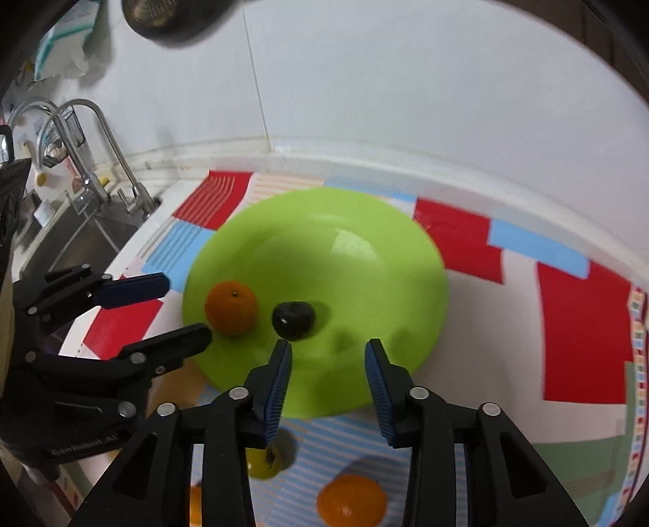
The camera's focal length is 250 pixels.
Operator: Find the depth of the point at x=209, y=300. Tell me briefly.
Robot: 16.4 centimetres, roughly.
Operator: Less than 40 centimetres between the lens and the point at x=356, y=284? Yes or no?
Robot: yes
Operator: What's the camera's distance to the point at x=524, y=366? Tell me briefly.
Robot: Approximately 14.8 centimetres.
Operator: what depth is the point at x=406, y=470 at
Tell me briefly.
Robot: About 12.1 centimetres from the camera.
